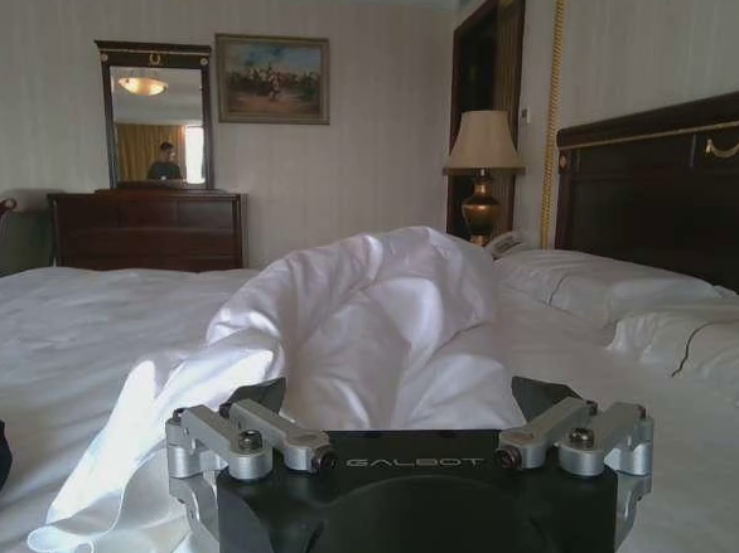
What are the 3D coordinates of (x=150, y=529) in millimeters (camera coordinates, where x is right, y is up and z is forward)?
(-107, -124, 242)

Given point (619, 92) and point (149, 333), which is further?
point (619, 92)

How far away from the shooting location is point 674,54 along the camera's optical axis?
1.607 meters

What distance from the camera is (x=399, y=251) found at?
0.746m

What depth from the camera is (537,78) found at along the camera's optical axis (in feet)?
8.150

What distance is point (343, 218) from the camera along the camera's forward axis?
384.0 cm

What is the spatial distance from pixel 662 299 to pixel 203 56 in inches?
128.92

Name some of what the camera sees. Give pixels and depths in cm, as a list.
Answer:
- rumpled duvet (371, 319): 53.0 cm

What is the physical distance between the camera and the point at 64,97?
3380mm

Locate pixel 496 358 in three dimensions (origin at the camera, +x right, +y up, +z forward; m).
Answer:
(0.182, -0.118, 0.713)

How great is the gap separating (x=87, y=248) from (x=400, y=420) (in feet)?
10.425

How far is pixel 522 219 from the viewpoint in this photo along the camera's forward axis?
268.0 centimetres

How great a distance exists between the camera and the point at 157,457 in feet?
0.820

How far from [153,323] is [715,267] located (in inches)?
60.13

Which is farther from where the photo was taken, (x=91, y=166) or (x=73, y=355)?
(x=91, y=166)

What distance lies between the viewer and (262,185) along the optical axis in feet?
12.151

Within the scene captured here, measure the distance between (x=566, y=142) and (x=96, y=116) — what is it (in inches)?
121.61

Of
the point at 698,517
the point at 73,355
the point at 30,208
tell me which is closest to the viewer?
the point at 698,517
